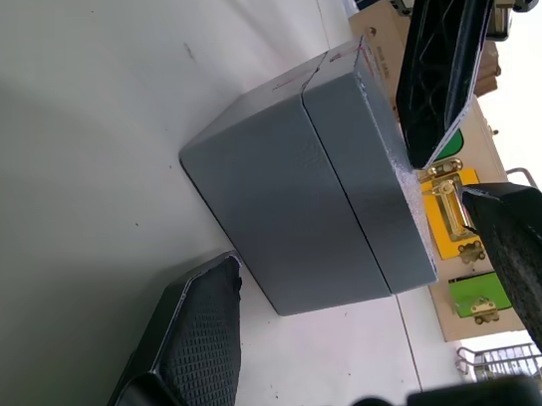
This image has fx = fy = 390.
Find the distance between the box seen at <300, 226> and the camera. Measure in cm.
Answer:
I'd say 11.3 cm.
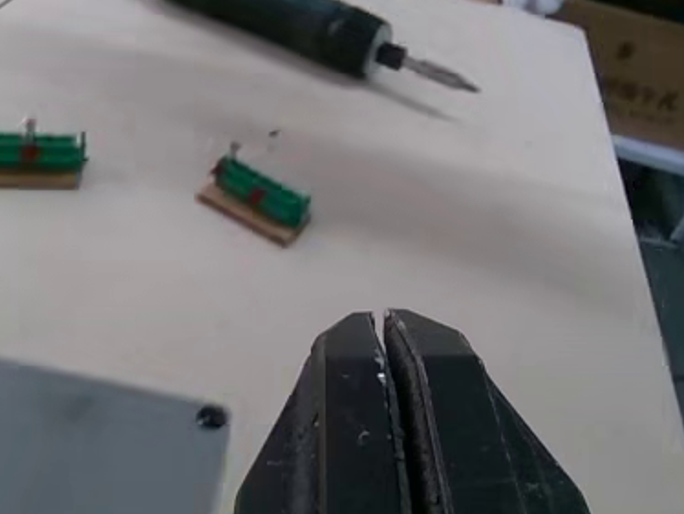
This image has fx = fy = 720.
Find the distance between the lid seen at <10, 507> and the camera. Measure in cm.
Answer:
I'd say 14.7 cm.
